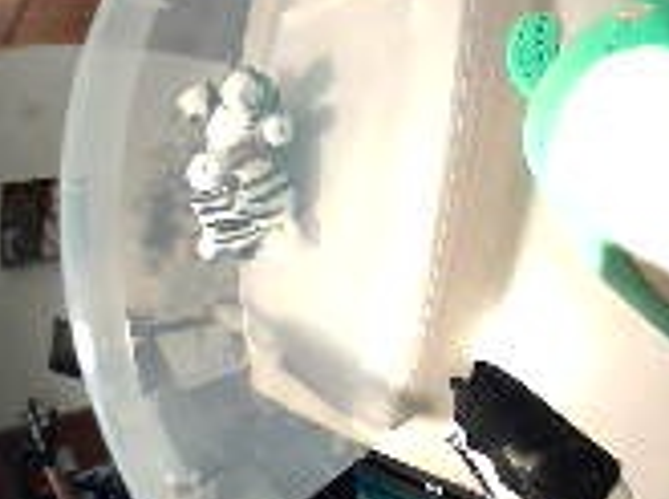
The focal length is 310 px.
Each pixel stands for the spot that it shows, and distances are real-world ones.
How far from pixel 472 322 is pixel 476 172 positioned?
9.2 cm

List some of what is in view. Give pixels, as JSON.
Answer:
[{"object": "clear plastic container", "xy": [399, 265]}]

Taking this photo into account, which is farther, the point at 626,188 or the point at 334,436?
the point at 334,436

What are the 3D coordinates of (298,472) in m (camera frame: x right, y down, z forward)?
(-0.025, 0.116, 0.139)

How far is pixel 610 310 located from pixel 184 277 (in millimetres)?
179

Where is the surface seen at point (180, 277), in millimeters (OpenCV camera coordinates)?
(-44, 7, 84)

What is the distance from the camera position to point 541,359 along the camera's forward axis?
0.135 meters

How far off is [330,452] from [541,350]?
14.0 centimetres

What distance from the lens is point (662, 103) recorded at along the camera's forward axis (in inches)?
1.63

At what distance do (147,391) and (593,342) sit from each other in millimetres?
189

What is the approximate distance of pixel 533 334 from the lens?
0.459 feet

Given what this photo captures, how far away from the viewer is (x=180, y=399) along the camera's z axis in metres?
0.085

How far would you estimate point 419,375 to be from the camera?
199 millimetres

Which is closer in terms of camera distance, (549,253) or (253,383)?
(253,383)

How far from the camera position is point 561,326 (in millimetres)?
128

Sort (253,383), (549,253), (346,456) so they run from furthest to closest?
(346,456), (549,253), (253,383)

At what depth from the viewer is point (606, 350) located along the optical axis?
0.356ft

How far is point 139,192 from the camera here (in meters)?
0.073
